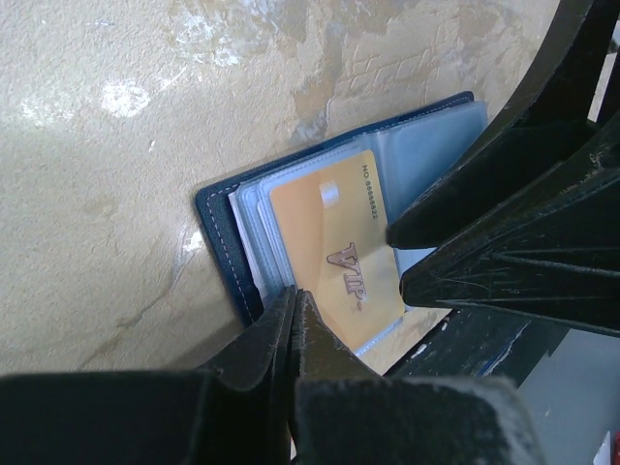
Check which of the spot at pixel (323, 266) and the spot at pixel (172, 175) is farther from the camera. The spot at pixel (323, 266) is further away.
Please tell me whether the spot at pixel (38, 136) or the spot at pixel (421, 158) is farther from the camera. The spot at pixel (421, 158) lies farther out.
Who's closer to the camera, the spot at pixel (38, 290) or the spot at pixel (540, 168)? The nearer one is the spot at pixel (38, 290).
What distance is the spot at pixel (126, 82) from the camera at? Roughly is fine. Looks like 12 cm.
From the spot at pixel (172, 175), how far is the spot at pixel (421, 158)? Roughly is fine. roughly 11 cm
